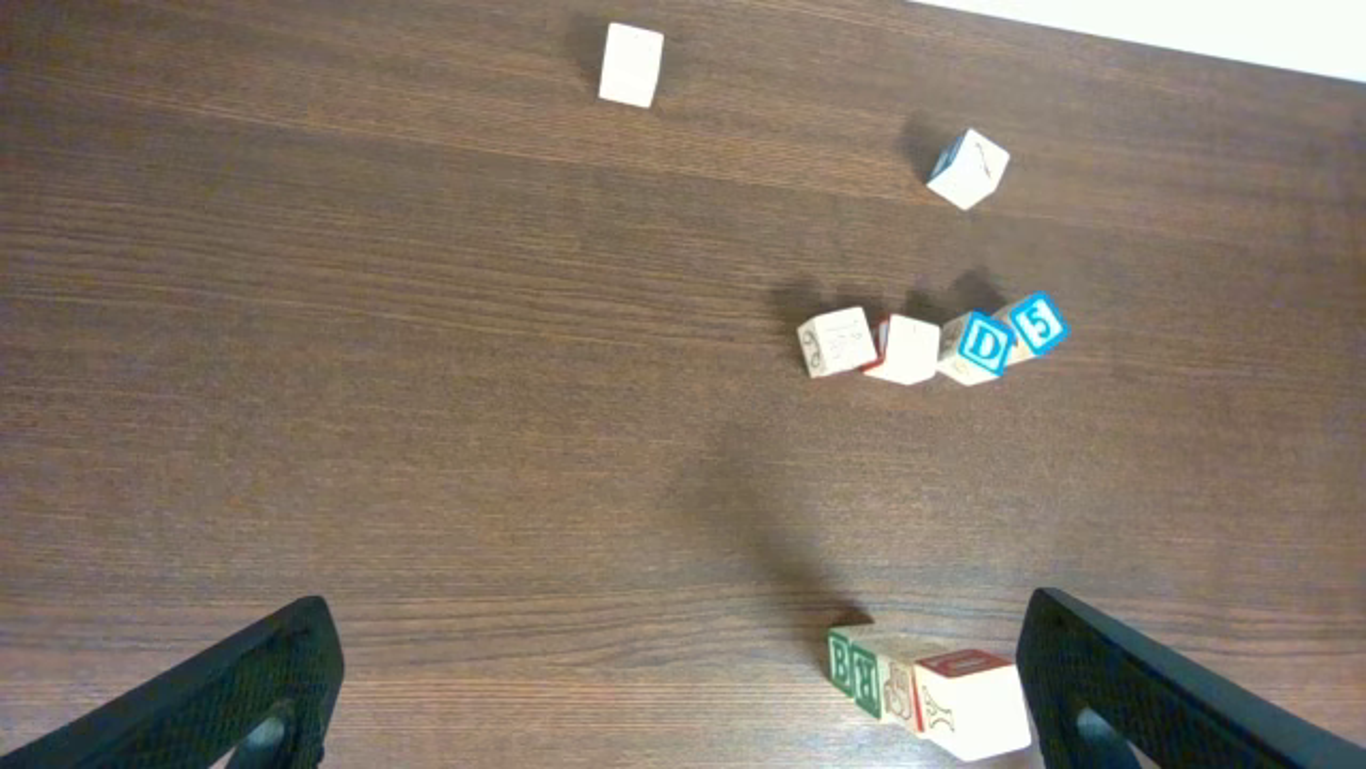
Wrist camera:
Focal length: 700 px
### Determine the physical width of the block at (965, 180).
3.7 cm

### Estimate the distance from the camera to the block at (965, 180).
42.1 cm

